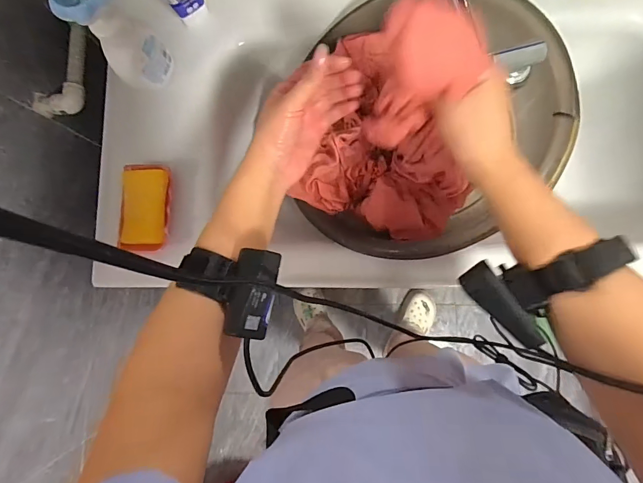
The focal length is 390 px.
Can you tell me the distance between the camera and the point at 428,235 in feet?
1.713

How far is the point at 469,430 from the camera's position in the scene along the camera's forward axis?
294mm

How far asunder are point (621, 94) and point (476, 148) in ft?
1.532

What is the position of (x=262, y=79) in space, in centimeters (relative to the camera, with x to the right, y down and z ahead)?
(-9.2, -24.9, 57.7)

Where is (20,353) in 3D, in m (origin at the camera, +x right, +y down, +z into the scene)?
(-0.505, 0.185, 0.632)

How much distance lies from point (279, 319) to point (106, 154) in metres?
0.915

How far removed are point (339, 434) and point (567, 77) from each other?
42.8 cm

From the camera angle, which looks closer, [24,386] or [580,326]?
[580,326]

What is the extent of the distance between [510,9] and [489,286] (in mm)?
343

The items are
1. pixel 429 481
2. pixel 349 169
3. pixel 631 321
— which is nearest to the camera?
pixel 429 481

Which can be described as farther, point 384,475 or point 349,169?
point 349,169

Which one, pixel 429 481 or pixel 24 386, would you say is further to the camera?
pixel 24 386

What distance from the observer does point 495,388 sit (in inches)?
14.42

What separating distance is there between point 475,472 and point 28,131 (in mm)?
781

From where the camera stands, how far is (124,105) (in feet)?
1.896

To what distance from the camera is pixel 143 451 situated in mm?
253

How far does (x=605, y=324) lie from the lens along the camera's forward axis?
0.932 ft

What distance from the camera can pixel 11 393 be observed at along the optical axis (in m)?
0.614

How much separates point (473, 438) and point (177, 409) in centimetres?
21.1

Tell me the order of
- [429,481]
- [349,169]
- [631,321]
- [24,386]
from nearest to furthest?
[429,481], [631,321], [349,169], [24,386]

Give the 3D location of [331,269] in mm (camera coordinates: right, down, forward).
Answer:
(16, 48, 674)

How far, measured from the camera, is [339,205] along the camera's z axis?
563mm

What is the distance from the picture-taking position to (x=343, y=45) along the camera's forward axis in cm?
55.2
